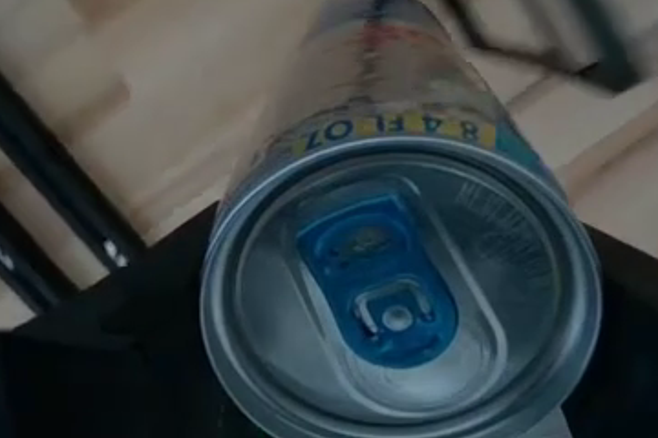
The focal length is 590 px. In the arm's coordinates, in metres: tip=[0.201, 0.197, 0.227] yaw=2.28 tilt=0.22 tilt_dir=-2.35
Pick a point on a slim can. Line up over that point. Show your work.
Slim can: pixel (393, 263)
Spot straight below the gripper: (393, 237)
Offset right in the picture ~ -0.003 m
Offset up in the picture ~ 0.008 m (as if seen from straight overhead; perspective puts the point's pixel below the landing spot)
Picture right, in the arm's axes = (cos(yaw), sin(yaw)) = (cos(2.28), sin(2.28)) = (-0.651, 0.759)
Picture up, in the arm's axes = (-sin(yaw), cos(yaw)) = (-0.759, -0.651)
Move = offset right * picture right + offset up * picture up = -0.003 * (-0.651, 0.759) + 0.008 * (-0.759, -0.651) = (-0.004, -0.007) m
New position = tip + move = (0.201, 0.197) + (-0.004, -0.007) = (0.197, 0.190) m
Length of the move = sqrt((-0.004)**2 + (-0.007)**2) = 0.008 m
Lined up already (within 0.02 m)? 0.008 < 0.02, so yes
